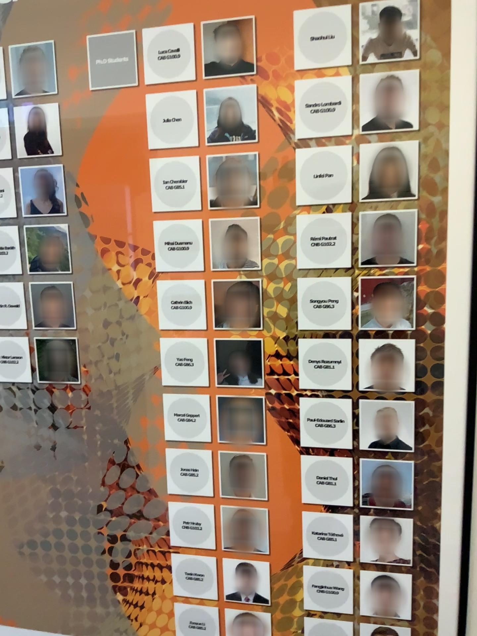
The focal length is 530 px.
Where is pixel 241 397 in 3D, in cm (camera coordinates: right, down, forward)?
(1, 13, 80)

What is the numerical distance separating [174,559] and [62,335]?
0.40m

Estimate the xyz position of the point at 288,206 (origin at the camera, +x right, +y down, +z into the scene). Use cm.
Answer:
(7, -15, 74)

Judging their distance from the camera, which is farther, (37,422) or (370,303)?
(37,422)

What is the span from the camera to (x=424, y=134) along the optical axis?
0.69 metres

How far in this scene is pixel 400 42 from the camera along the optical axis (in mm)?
684

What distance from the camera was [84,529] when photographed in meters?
0.89

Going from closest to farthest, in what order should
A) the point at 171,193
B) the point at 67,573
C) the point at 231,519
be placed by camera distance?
the point at 171,193 < the point at 231,519 < the point at 67,573

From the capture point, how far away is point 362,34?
0.69 meters

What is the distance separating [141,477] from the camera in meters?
0.85

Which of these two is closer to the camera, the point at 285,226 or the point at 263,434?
the point at 285,226

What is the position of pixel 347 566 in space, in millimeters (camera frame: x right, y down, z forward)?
(167, 386, 800)

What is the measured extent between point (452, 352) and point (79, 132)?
62cm

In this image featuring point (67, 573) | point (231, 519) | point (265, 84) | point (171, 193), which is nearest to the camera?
point (265, 84)

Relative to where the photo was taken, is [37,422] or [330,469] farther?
[37,422]

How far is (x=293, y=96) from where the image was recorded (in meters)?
0.72

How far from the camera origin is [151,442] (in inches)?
33.0

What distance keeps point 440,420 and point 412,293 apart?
0.18 meters

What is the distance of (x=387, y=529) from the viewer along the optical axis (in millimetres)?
780

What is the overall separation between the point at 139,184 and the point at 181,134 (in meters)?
0.09

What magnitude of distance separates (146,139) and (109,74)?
0.11m

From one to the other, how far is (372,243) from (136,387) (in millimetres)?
417

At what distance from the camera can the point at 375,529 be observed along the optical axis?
0.78 meters
